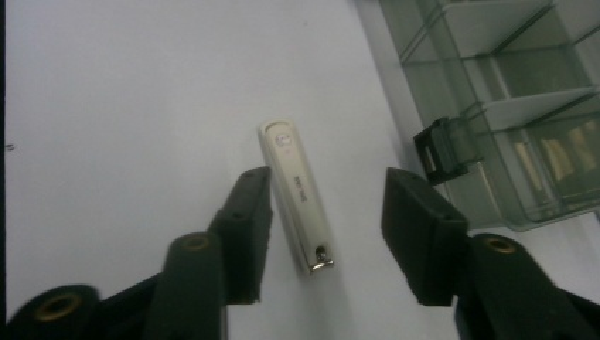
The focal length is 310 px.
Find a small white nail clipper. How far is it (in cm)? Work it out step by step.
Position in the image: (297, 191)
Opposite edges: (274, 122), (322, 266)
Size in pixels = sqrt((322 - 274)**2 + (266 - 122)**2) = 152 px
Actual size ~ 6.8 cm
Depth = focal length * actual size / size in pixels = 310 * 6.8 / 152 = 13.9 cm
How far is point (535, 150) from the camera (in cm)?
17.1
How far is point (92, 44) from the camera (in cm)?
14.5
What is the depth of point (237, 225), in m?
0.07
